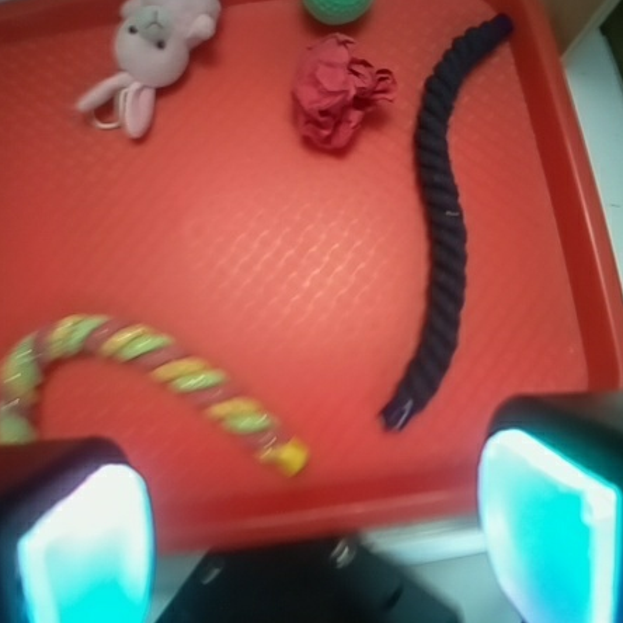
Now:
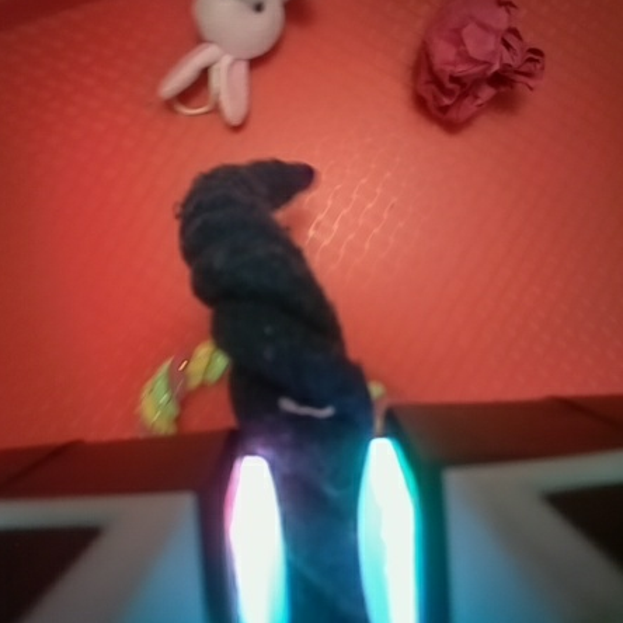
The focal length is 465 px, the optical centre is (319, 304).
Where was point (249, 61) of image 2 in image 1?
[155, 89]
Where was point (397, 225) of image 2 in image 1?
[266, 235]
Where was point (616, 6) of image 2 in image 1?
[492, 63]
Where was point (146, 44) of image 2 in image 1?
[80, 71]
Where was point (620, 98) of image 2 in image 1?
[487, 142]
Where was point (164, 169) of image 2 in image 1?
[74, 170]
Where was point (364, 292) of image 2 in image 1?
[227, 291]
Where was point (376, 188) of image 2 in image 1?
[251, 202]
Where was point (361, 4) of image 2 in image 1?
[260, 53]
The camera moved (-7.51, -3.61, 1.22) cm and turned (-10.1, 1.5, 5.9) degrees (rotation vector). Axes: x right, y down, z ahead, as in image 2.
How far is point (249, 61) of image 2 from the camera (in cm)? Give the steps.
Match in image 1: (155, 89)
Lens distortion: small
Without the rotation = (155, 89) rotated by (10.1, -1.5, -5.9) degrees = (95, -2)
Parallax in x = 95 - 249 = -154 px
Pixels from centre = 95 - 319 = -224 px
Depth = (focal length * move right - pixels from centre * move ahead) / parallax = (465 * (-7.51) - (-224) * 1.22) / (-154) = (-3492.15 - (-273.28)) / (-154) = -3218.87 / (-154) = 20.9 cm
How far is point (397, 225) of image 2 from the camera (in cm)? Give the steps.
Match in image 1: (266, 235)
Lens distortion: small
Without the rotation = (266, 235) rotated by (10.1, -1.5, -5.9) degrees = (240, 155)
Parallax in x = 240 - 397 = -157 px
Pixels from centre = 240 - 319 = -79 px
Depth = (focal length * move right - pixels from centre * move ahead) / parallax = (465 * (-7.51) - (-79) * 1.22) / (-157) = (-3492.15 - (-96.38)) / (-157) = -3395.77 / (-157) = 21.6 cm
